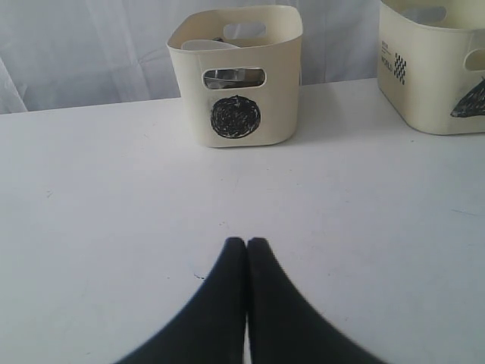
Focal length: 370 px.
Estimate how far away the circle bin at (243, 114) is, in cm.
47.9
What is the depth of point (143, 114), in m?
0.670
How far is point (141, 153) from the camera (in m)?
0.546
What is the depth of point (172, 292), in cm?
32.3
